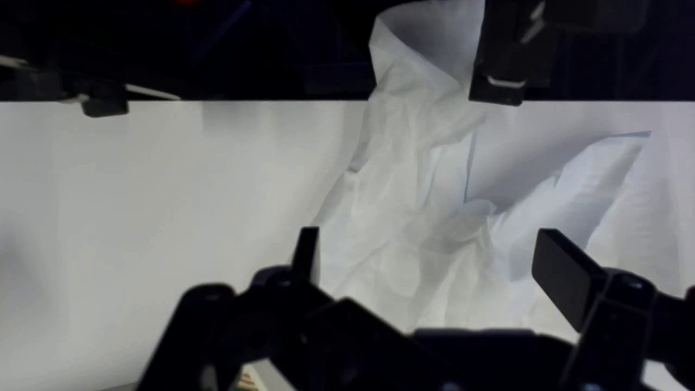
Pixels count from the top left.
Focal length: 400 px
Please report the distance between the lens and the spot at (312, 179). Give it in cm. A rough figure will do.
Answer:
26 centimetres
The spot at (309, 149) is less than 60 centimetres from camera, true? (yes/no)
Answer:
yes
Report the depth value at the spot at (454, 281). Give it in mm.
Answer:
235 millimetres
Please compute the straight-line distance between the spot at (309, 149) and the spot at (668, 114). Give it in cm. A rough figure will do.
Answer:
21 centimetres
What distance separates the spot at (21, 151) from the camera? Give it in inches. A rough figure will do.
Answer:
12 inches
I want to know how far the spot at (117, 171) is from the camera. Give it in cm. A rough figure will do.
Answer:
29 centimetres
